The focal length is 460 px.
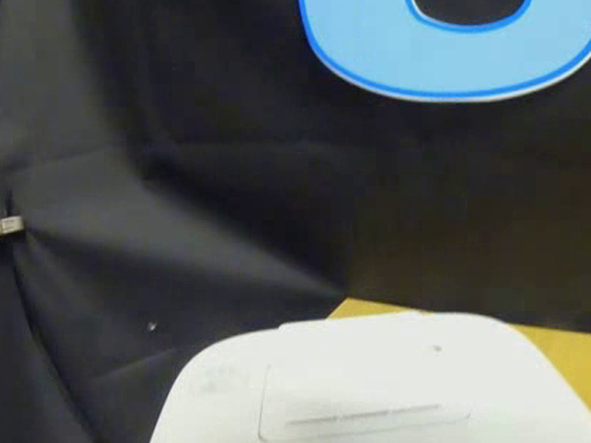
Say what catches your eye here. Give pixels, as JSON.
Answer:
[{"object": "white rounded rice cooker", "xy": [388, 425]}]

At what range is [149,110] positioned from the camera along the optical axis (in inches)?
22.57

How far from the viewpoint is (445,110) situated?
15.44 inches

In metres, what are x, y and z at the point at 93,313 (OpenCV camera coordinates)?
(-0.329, 0.147, 0.658)

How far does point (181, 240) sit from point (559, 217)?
49.7 cm

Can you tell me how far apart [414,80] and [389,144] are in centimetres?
8.3

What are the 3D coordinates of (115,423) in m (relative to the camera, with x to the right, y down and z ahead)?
(-0.344, 0.372, 0.684)

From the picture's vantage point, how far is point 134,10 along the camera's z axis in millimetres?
506

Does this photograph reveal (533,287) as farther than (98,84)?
No

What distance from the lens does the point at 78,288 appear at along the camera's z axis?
2.123 ft

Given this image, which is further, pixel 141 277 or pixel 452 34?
pixel 141 277

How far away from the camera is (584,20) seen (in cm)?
28.3

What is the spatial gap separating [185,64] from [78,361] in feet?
1.710

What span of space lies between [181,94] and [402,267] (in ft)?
1.197

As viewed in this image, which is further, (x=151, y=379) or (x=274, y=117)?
(x=151, y=379)

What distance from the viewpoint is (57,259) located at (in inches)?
24.86

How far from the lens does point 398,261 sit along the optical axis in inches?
20.55

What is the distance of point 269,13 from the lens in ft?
1.401
